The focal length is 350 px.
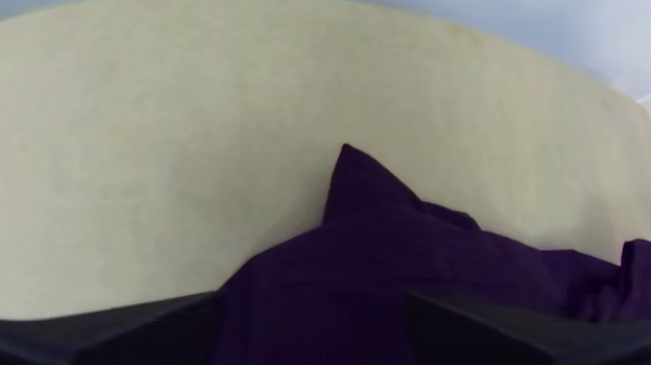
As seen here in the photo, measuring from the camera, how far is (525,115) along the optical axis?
0.957 feet

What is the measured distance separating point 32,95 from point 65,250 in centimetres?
10.3

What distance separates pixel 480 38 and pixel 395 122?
161mm

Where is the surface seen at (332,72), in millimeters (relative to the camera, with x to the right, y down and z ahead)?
(5, -74, 227)

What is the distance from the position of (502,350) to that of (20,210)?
0.224 m

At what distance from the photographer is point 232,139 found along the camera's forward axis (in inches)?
7.59

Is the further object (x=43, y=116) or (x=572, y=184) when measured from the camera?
(x=572, y=184)

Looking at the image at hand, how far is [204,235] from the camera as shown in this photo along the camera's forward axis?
0.174 meters

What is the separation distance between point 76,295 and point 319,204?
146 millimetres

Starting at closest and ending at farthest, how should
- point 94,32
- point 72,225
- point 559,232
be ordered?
point 72,225
point 94,32
point 559,232

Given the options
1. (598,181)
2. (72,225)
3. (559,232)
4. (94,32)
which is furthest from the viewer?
(598,181)

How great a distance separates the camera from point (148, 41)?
191 mm

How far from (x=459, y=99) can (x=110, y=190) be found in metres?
0.253

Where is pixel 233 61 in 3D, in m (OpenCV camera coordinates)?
(-0.057, -0.077, 0.206)

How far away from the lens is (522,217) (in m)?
0.255

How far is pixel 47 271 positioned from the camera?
0.139 metres

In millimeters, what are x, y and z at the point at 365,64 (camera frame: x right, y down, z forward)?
(29, -85, 239)

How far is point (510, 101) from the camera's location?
11.33 inches

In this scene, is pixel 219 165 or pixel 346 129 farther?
pixel 346 129

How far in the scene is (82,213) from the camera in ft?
0.506

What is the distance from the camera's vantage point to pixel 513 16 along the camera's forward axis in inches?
15.27

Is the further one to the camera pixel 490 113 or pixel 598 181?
pixel 598 181

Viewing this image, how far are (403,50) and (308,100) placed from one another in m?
0.098
